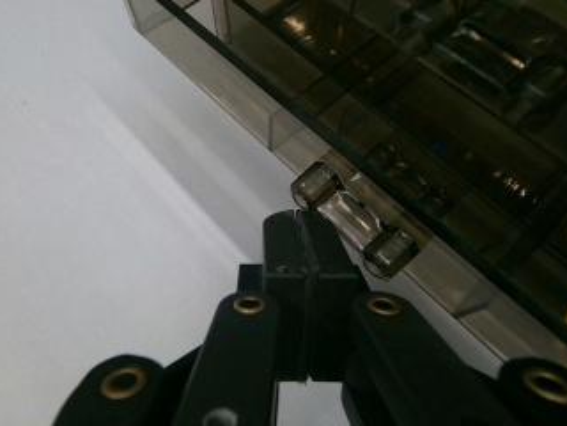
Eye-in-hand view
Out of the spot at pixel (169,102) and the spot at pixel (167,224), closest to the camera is the spot at pixel (167,224).
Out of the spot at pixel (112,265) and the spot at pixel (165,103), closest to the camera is the spot at pixel (112,265).
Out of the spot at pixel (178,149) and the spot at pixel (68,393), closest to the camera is the spot at pixel (68,393).
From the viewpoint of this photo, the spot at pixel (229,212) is 15.6 cm away.
